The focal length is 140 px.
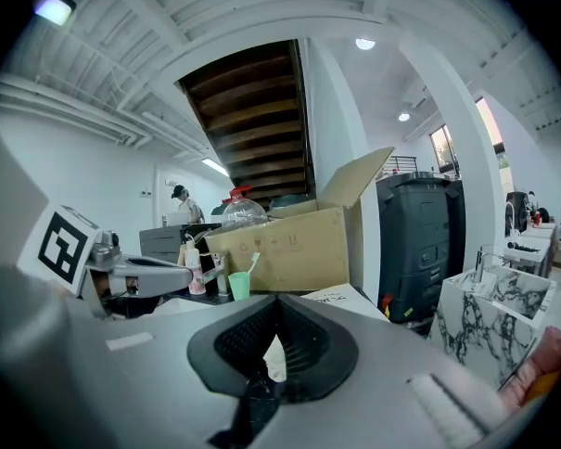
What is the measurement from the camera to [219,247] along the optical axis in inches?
20.33

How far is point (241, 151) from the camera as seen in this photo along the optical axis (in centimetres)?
191.1

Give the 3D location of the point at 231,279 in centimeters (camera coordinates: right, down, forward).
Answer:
(-15.9, 18.0, 42.2)

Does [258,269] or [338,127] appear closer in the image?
[258,269]

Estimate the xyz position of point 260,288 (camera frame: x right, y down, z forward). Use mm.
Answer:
(-78, 246, 508)

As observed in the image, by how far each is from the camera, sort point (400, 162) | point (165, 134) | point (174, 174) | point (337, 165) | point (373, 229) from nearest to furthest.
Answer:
point (373, 229), point (337, 165), point (165, 134), point (174, 174), point (400, 162)

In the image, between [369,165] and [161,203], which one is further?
[161,203]

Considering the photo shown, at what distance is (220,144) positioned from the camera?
1728mm

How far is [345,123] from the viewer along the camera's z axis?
0.628 meters

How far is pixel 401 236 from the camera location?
649mm

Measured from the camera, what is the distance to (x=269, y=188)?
2.549 metres

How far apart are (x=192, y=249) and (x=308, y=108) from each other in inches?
84.11

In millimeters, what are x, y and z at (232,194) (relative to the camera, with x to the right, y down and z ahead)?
(-248, -156, 688)

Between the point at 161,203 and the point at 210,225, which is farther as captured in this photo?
the point at 161,203

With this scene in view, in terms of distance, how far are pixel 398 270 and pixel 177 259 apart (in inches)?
51.62

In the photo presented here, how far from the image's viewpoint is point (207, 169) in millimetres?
3375

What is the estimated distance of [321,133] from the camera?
1281mm

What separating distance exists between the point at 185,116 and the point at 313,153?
1.943 m

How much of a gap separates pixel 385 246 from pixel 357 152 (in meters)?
0.575

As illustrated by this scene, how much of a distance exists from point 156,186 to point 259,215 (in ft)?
8.665

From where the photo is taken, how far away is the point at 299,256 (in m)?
0.453

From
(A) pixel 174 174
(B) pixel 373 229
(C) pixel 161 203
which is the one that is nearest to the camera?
(B) pixel 373 229

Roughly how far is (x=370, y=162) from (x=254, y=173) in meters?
1.960
